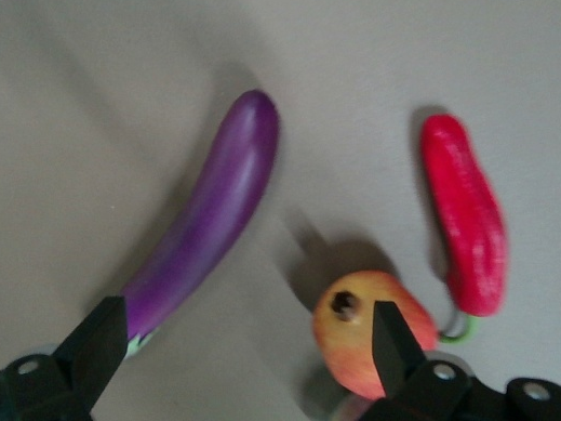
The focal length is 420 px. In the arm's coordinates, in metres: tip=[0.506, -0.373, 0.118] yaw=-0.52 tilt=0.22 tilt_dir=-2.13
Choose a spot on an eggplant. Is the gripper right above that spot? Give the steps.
Eggplant: at (204, 231)
Spot straight below the gripper: (262, 201)
Error right in the picture ≈ -0.033 m
Error up in the picture ≈ -0.004 m
Picture right, in the arm's axes = (cos(yaw), sin(yaw)) = (cos(-0.52), sin(-0.52)) = (0.868, -0.497)
Picture up, in the arm's axes = (-sin(yaw), cos(yaw)) = (0.497, 0.868)
Move = error right × picture right + error up × picture up = -0.033 × (0.868, -0.497) + (-0.004) × (0.497, 0.868) = (-0.031, 0.013) m
Target = tip + move = (0.506, -0.373) + (-0.031, 0.013) = (0.475, -0.360) m
Distance to move = √((-0.031)² + 0.013²) = 0.034 m
Lined up (within 0.02 m)? 0.034 ≥ 0.02, so no
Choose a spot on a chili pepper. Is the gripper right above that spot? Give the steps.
Chili pepper: at (469, 212)
Spot straight below the gripper: (262, 201)
Error right in the picture ≈ 0.125 m
Error up in the picture ≈ 0.005 m, ignoring height (the point only appears below the landing spot because of the viewpoint)
Picture right, in the arm's axes = (cos(yaw), sin(yaw)) = (cos(-0.52), sin(-0.52)) = (0.868, -0.497)
Picture up, in the arm's axes = (-sin(yaw), cos(yaw)) = (0.497, 0.868)
Move = error right × picture right + error up × picture up = 0.125 × (0.868, -0.497) + 0.005 × (0.497, 0.868) = (0.111, -0.058) m
Target = tip + move = (0.506, -0.373) + (0.111, -0.058) = (0.617, -0.431) m
Distance to move = √(0.111² + (-0.058)²) = 0.125 m
Lined up (within 0.02 m)? 0.125 ≥ 0.02, so no
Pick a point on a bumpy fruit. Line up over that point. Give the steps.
Bumpy fruit: at (344, 312)
Spot straight below the gripper: (262, 201)
Error right in the picture ≈ 0.050 m
Error up in the picture ≈ -0.052 m
Picture right, in the arm's axes = (cos(yaw), sin(yaw)) = (cos(-0.52), sin(-0.52)) = (0.868, -0.497)
Picture up, in the arm's axes = (-sin(yaw), cos(yaw)) = (0.497, 0.868)
Move = error right × picture right + error up × picture up = 0.050 × (0.868, -0.497) + (-0.052) × (0.497, 0.868) = (0.018, -0.070) m
Target = tip + move = (0.506, -0.373) + (0.018, -0.070) = (0.524, -0.443) m
Distance to move = √(0.018² + (-0.070)²) = 0.072 m
Lined up already (within 0.02 m)? 0.072 ≥ 0.02, so no
